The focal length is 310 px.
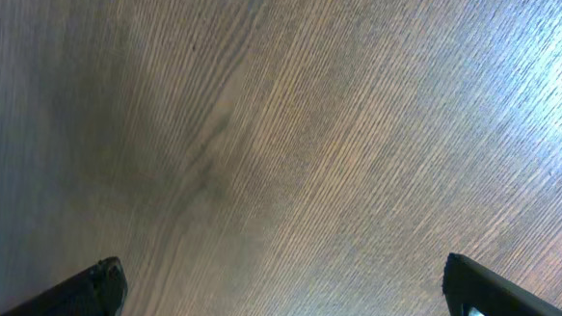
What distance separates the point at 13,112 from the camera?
0.811 feet

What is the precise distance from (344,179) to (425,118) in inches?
2.42

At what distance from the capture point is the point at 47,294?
6.9 cm

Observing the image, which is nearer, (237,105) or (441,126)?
(441,126)

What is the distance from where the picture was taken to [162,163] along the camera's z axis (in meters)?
0.232

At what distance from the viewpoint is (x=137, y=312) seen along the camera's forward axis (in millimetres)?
281

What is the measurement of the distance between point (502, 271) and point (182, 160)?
0.749 feet

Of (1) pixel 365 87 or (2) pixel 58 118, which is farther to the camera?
(2) pixel 58 118

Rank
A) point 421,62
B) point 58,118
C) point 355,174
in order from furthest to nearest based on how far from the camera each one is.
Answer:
point 58,118 > point 355,174 > point 421,62

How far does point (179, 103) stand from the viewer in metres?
0.216

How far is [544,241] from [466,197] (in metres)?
0.053

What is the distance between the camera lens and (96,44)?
21.6cm

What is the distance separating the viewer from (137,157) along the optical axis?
0.235 meters

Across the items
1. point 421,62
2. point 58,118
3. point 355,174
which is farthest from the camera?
point 58,118

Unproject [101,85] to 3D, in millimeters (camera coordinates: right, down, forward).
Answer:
(-130, -53, 224)

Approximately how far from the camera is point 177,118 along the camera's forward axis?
219mm

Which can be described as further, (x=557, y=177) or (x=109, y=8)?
(x=109, y=8)

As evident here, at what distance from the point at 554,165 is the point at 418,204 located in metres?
0.076

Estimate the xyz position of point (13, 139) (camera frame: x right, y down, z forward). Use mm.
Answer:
(-224, -16, 255)

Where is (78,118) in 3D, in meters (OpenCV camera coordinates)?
(-0.156, -0.031, 0.236)

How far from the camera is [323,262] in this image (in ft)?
0.746

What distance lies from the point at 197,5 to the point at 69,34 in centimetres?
10.0

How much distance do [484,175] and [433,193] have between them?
1.19 inches
